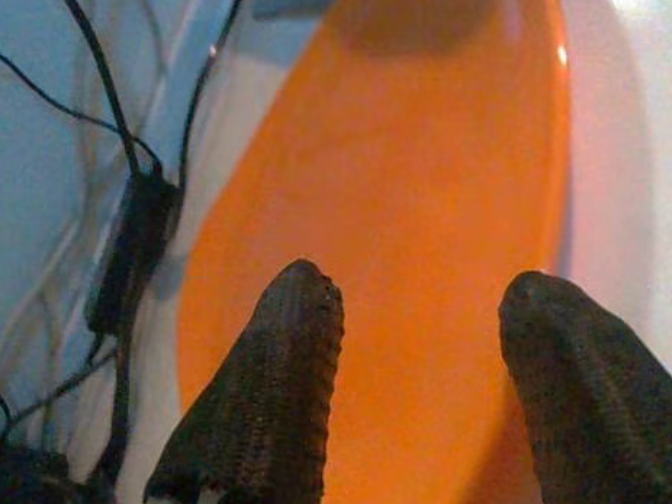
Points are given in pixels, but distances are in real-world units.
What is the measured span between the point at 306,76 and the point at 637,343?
0.764 feet

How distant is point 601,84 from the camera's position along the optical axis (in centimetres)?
13.8

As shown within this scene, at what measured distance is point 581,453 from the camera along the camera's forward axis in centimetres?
6.8

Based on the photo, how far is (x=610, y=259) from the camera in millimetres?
124

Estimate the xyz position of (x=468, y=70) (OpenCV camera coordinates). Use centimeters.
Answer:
(4.1, -5.6, 18.1)

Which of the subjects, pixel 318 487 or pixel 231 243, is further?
pixel 231 243

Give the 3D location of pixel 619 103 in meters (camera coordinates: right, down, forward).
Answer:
(0.066, -0.034, 0.133)

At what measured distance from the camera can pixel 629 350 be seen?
7.2cm

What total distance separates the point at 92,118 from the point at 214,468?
47.1 centimetres

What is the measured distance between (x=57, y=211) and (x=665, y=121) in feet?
1.577

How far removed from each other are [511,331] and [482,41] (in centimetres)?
11.2

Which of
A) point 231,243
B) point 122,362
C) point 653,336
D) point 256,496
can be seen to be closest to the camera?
point 256,496

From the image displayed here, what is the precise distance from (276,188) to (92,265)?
29.9 centimetres

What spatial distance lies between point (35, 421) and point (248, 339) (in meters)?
0.539

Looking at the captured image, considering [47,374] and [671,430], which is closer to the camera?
[671,430]

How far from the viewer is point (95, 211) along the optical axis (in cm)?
50.7

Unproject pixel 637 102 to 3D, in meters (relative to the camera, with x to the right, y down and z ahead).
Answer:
(0.068, -0.034, 0.129)

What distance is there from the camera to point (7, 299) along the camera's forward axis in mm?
508

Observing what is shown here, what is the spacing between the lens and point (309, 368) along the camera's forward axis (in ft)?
0.250

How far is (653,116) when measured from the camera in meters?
0.125

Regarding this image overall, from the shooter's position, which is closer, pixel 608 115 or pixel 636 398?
pixel 636 398

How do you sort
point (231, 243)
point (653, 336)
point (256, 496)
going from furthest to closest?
point (231, 243)
point (653, 336)
point (256, 496)

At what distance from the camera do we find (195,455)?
6.4 cm
